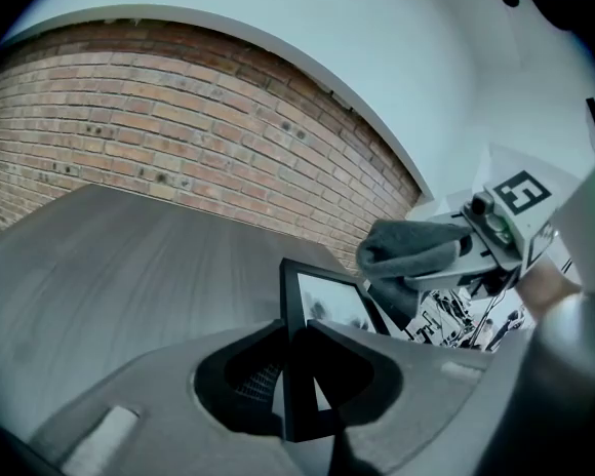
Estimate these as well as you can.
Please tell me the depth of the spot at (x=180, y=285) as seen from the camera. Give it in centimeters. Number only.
26
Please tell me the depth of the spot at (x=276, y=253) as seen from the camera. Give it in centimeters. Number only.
56
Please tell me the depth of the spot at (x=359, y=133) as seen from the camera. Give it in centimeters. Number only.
67
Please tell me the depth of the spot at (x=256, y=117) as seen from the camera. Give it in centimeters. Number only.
50
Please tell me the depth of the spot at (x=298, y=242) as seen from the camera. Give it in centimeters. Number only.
76
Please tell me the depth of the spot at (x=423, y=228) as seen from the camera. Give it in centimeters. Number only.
13
